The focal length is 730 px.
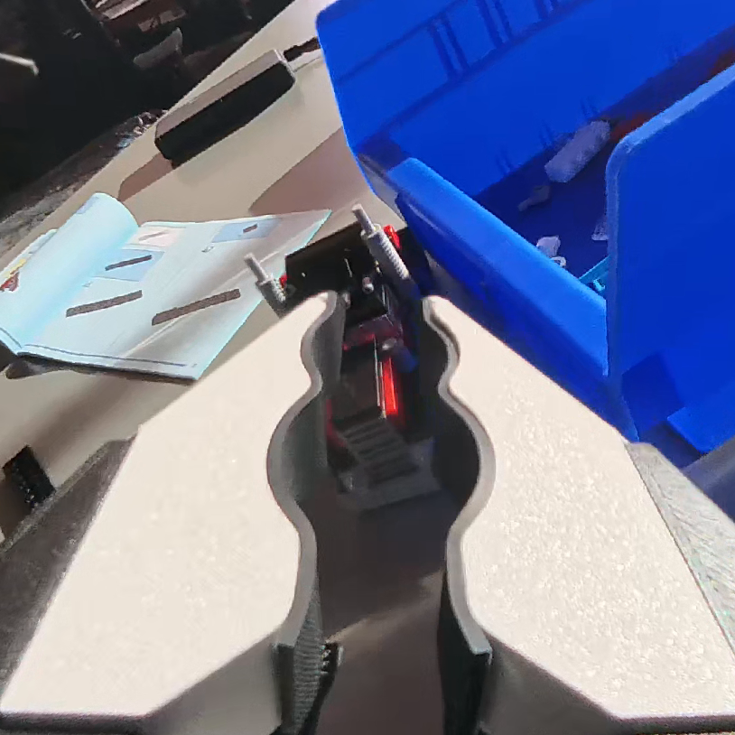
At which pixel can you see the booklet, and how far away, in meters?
[127, 302], 0.448 meters

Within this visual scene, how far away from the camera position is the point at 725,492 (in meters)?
0.179

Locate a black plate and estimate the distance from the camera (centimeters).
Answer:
(25, 475), 35.2 centimeters

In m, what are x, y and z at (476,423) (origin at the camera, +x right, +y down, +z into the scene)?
(0.015, 0.008, 0.100)

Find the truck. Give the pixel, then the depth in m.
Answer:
(371, 388), 0.217 m

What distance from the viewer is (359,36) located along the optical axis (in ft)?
0.969

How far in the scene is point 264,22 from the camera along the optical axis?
4.612 ft

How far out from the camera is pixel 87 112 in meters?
1.432

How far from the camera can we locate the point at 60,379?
0.421 metres

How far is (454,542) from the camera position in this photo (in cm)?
8.2

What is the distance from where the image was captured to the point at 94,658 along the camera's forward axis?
69 millimetres

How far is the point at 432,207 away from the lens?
0.244 meters
